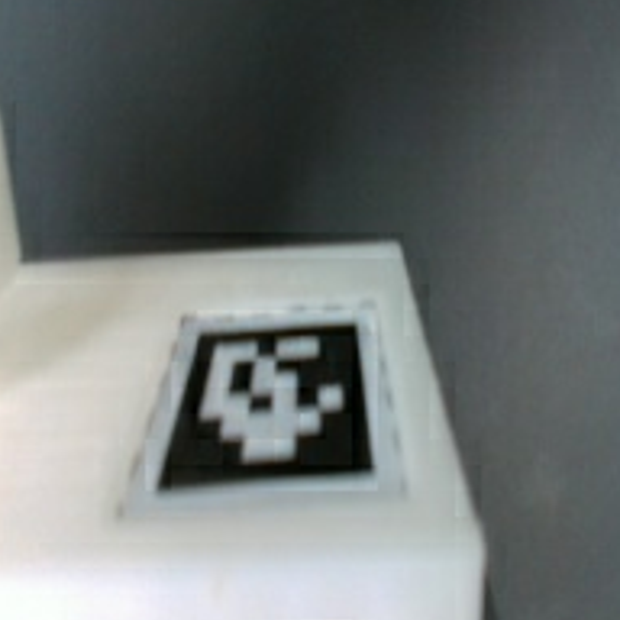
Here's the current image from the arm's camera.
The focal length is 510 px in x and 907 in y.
camera-to-surface at (566, 376) distance: 0.13 m.
measured depth of the surface at (140, 37): 0.11 m.
measured depth of the surface at (143, 98): 0.12 m.
range the surface at (485, 124) to the surface at (414, 214): 0.02 m.
the surface at (69, 20) distance from lens: 0.11 m.
